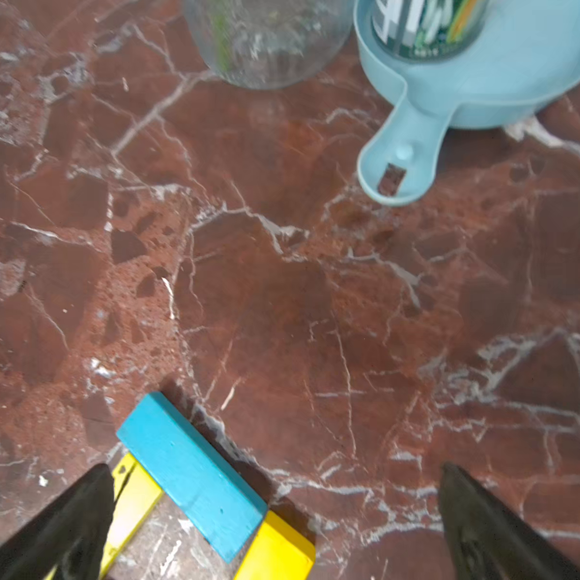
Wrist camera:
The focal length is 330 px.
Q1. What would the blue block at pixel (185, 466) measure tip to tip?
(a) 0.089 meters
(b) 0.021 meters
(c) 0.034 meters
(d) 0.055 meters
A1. a

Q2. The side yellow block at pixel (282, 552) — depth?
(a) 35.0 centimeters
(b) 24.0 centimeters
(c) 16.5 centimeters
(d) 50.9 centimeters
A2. c

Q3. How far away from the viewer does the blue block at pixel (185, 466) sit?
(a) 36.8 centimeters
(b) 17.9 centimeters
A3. b

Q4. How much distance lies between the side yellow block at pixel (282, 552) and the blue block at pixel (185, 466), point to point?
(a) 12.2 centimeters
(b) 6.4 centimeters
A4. b

